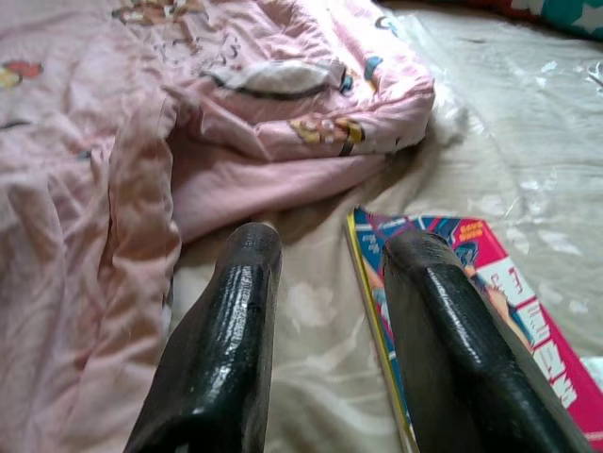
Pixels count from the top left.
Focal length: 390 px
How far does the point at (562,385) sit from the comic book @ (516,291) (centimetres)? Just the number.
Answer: 8.1
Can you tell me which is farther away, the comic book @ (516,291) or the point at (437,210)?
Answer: point at (437,210)
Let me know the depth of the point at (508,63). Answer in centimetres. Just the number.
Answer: 72.8
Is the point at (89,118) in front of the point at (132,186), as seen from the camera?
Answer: nope
